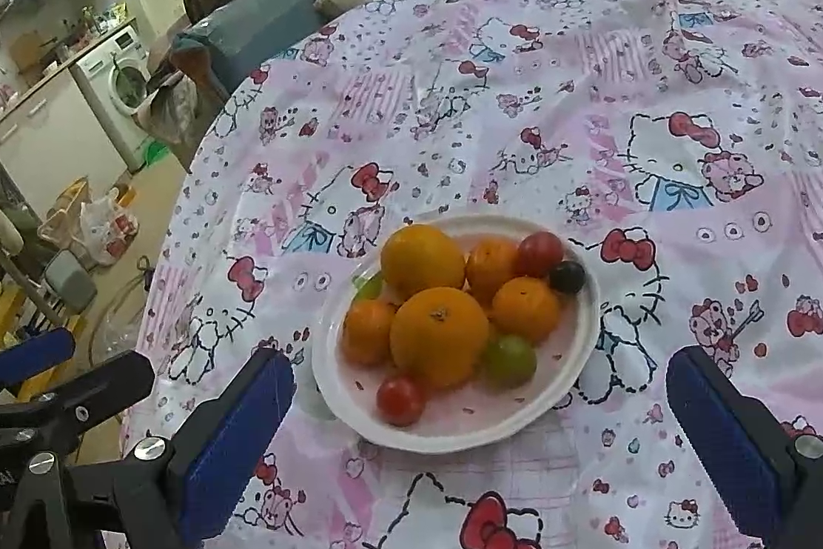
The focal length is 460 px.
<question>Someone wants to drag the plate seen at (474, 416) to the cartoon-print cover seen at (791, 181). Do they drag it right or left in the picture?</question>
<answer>right</answer>
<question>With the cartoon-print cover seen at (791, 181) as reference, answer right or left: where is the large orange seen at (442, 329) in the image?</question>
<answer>left</answer>
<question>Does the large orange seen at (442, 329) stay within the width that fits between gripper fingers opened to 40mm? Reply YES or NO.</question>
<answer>NO</answer>
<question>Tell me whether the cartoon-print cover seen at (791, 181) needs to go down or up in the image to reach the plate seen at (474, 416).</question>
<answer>down</answer>
